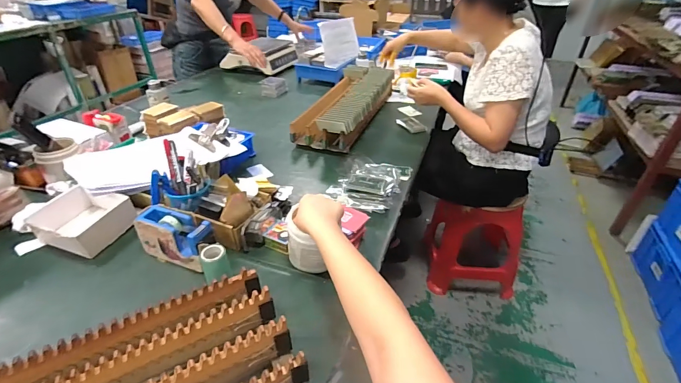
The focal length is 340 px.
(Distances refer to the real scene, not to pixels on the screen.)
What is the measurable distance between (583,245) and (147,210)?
188.2cm

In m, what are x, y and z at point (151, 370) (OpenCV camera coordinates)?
(-0.233, 0.220, 0.425)

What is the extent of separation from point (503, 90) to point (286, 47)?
1.100 metres

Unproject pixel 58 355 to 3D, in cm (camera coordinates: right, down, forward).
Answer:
(-33.6, 19.5, 41.1)

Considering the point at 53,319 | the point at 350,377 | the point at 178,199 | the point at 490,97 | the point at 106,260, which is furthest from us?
the point at 490,97

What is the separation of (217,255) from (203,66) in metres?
1.447

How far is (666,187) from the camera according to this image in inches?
57.59

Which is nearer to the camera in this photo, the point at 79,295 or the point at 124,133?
the point at 79,295

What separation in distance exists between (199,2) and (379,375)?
153.4cm

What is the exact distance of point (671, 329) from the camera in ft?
4.006

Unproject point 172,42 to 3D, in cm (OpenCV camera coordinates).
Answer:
(-82.5, -73.2, 169.7)

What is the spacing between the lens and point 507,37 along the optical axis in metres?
0.996

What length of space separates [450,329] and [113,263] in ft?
3.934

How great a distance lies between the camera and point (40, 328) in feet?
1.694

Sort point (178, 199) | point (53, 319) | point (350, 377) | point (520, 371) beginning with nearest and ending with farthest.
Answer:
point (350, 377), point (53, 319), point (178, 199), point (520, 371)

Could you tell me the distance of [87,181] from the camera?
71.7cm

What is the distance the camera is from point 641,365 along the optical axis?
1213 mm

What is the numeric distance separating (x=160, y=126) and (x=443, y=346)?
1.247m

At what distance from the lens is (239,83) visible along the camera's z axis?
1.547 m

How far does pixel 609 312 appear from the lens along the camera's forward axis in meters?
1.384

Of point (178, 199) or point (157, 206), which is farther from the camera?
point (178, 199)

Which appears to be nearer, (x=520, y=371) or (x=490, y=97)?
(x=490, y=97)

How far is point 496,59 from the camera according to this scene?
3.137 feet
